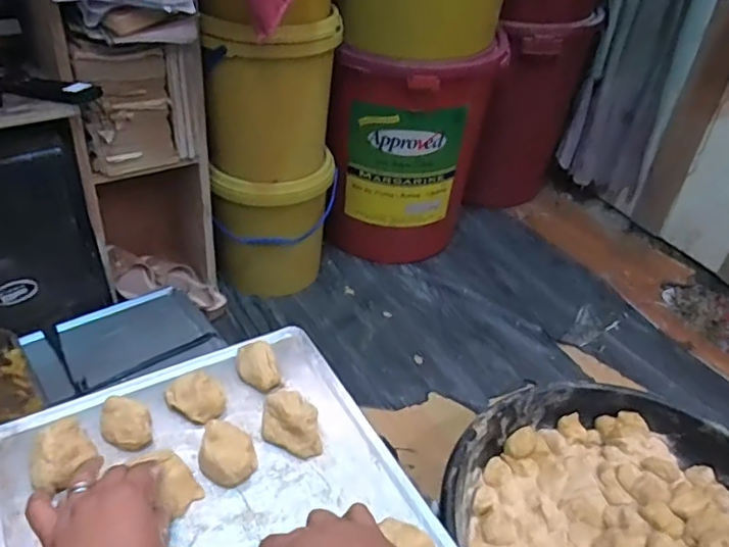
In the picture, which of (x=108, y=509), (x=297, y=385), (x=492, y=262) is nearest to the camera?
(x=108, y=509)

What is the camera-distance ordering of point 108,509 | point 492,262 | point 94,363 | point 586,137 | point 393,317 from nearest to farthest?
1. point 108,509
2. point 94,363
3. point 393,317
4. point 492,262
5. point 586,137

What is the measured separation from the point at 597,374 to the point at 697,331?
0.380 metres

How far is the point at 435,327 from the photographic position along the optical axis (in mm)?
1357

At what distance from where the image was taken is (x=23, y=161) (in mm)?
871

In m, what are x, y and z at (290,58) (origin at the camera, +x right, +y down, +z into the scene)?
(-0.129, -0.374, 1.005)

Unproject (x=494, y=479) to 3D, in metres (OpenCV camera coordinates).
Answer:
(0.215, 0.340, 0.952)

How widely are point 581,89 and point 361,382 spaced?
106.6 cm

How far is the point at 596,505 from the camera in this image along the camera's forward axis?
0.892 meters

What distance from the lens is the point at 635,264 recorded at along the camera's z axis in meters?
1.561

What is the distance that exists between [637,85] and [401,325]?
0.963m

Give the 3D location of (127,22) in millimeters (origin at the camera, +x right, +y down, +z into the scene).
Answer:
(-348, -368, 847)

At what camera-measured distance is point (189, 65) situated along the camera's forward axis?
1003mm

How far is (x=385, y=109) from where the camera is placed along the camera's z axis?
1.224 m

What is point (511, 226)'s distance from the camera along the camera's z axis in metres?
1.691

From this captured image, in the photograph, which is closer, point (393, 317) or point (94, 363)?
point (94, 363)

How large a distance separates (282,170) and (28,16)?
487 millimetres

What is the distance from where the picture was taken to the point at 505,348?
1314mm

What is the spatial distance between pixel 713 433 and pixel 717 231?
2.788 ft

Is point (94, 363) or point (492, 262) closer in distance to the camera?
point (94, 363)

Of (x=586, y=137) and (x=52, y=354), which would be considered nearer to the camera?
(x=52, y=354)

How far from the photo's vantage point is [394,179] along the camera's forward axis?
4.406 ft

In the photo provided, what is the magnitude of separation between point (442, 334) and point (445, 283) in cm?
18.0
